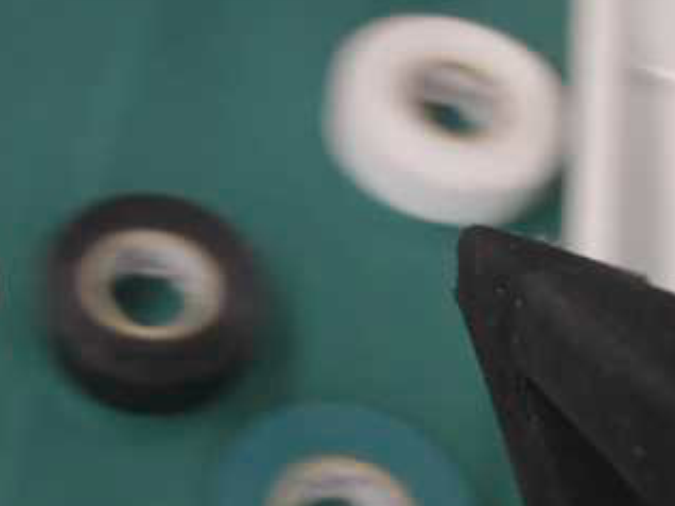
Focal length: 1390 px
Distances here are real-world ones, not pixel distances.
- direct distance pixel 97,82–pixel 153,84: 0.7 inches
- deeper object, pixel 337,151 vs pixel 545,455: pixel 337,151
- deeper of pixel 71,254 and pixel 97,82: pixel 97,82
- pixel 249,466 z-depth: 14.5 inches
- lens-to-pixel 153,84 distance: 18.1 inches
- pixel 13,134 z distance from camera: 17.3 inches
- pixel 13,134 → pixel 545,455 length: 13.2 inches
